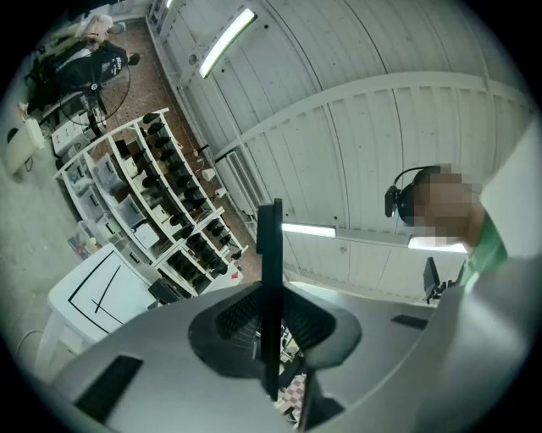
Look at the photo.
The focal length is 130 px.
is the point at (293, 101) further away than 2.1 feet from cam yes
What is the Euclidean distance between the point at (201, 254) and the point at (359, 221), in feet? about 9.5 feet
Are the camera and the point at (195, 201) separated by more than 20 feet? no
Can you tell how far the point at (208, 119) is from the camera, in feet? about 7.6 feet
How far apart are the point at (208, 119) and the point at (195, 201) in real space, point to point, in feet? about 6.6 feet
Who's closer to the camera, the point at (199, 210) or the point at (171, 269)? the point at (171, 269)
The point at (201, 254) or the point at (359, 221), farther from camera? the point at (201, 254)
